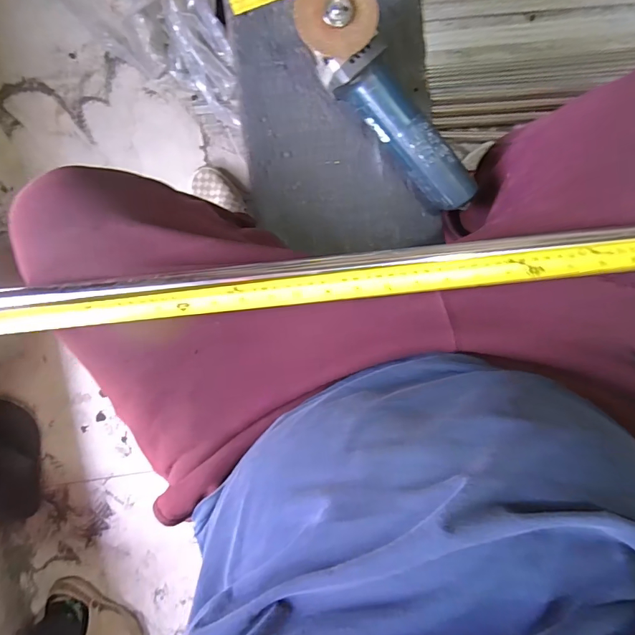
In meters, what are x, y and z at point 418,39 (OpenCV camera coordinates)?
(0.129, -0.358, 0.522)

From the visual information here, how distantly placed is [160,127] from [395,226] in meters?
0.620

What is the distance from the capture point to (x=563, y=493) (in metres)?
0.245

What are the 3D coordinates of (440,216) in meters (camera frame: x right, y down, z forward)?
(0.164, -0.136, 0.558)

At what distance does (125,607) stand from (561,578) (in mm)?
1141

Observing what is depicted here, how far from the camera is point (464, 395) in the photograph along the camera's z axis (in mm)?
306

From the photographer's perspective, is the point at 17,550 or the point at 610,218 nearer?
the point at 610,218

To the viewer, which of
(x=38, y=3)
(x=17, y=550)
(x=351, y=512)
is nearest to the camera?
(x=351, y=512)

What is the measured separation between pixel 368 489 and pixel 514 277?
21.6 cm

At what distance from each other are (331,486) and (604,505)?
0.153 m

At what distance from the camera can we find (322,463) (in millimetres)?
282

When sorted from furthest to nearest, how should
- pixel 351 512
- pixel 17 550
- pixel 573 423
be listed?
pixel 17 550
pixel 573 423
pixel 351 512

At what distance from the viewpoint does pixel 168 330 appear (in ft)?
1.236

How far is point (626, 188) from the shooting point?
371 millimetres

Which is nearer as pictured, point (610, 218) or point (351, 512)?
point (351, 512)

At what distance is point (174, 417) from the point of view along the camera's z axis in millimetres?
388

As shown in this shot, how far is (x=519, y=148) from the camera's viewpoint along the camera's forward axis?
51.0 cm

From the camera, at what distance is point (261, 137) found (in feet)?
1.713

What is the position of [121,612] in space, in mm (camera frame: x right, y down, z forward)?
(-474, 707, 1027)

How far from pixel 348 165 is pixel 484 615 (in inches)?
18.66

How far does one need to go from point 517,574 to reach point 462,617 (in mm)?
38

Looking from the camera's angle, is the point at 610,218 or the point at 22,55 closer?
the point at 610,218

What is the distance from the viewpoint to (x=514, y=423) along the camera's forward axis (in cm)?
28.1
